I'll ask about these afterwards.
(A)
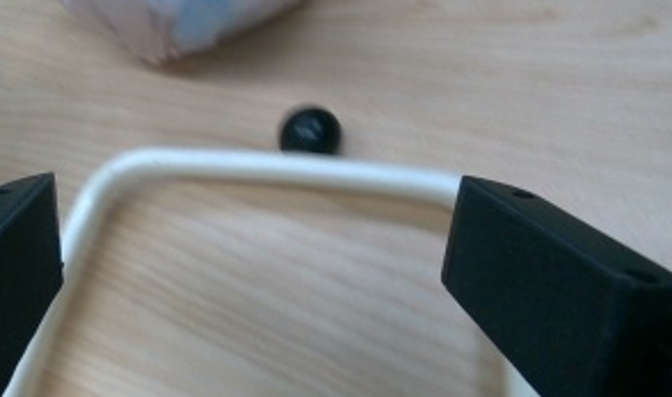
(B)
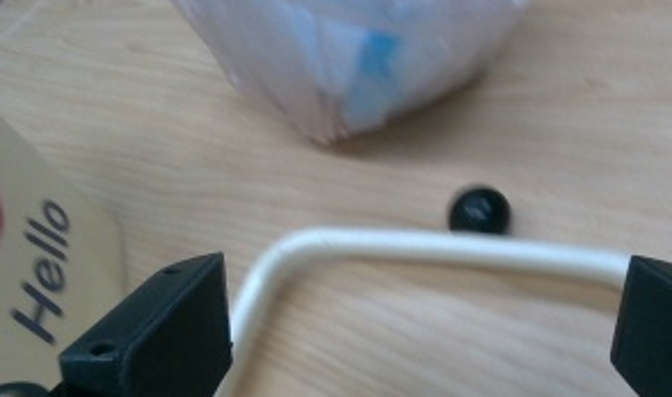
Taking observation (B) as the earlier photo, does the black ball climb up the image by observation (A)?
yes
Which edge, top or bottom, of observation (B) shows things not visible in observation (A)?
top
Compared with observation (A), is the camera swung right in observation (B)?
no
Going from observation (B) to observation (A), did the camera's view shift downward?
yes
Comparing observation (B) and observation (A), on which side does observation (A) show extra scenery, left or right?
right
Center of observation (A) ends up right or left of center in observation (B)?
right
